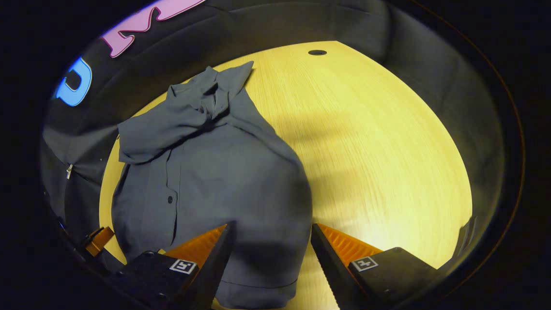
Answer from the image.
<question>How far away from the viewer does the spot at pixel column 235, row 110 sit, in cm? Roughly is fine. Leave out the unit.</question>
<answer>25</answer>
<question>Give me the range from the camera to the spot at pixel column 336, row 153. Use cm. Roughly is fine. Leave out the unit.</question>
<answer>19</answer>
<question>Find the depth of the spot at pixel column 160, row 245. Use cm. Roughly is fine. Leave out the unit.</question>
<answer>16</answer>
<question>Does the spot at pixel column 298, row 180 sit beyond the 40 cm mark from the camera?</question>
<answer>No.</answer>
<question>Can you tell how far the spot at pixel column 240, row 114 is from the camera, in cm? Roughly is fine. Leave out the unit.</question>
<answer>24</answer>
